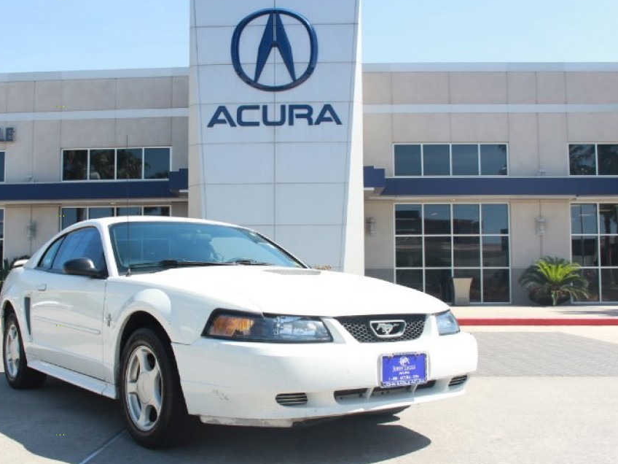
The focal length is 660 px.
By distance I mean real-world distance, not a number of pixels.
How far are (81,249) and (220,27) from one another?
1446cm

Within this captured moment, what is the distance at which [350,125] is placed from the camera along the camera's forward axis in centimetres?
1856

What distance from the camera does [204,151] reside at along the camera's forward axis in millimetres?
18632

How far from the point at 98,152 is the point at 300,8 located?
8.89m

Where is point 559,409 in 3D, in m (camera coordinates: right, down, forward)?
(2.15, 1.52, 5.78)

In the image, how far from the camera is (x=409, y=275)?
22.2 meters

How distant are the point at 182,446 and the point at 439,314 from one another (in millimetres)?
1903

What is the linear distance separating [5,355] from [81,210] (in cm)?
1674

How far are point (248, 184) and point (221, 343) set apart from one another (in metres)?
14.8

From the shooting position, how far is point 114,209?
2249 centimetres

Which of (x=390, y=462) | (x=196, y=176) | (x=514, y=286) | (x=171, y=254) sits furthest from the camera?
(x=514, y=286)

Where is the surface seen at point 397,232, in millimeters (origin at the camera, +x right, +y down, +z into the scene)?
(2942, 13, 22257)

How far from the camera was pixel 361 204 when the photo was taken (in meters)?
18.8

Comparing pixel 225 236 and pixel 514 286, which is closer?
pixel 225 236

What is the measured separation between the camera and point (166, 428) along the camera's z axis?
4.07 metres

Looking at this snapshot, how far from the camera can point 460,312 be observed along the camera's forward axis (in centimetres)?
1767

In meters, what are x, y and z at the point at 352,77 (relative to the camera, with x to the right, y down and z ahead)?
(1.21, -4.32, 18.72)

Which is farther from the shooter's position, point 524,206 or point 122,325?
point 524,206

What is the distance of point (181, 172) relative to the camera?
785 inches

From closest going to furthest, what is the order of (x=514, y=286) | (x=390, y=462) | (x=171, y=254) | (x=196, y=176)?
(x=390, y=462), (x=171, y=254), (x=196, y=176), (x=514, y=286)

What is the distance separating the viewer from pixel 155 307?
4.21 meters

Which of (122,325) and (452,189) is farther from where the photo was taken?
(452,189)

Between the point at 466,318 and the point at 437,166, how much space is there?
828 centimetres
